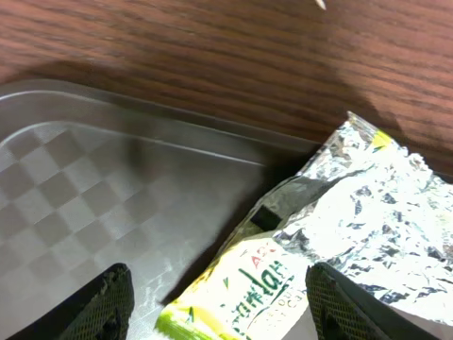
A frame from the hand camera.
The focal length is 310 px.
Input: sideways + vertical offset from gripper axis to the silver foil at x=377, y=218
Output: 6.3 cm to the right, then 0.4 cm up
Input: What depth does the camera see the silver foil at x=377, y=218 at?
Output: approx. 11.7 cm
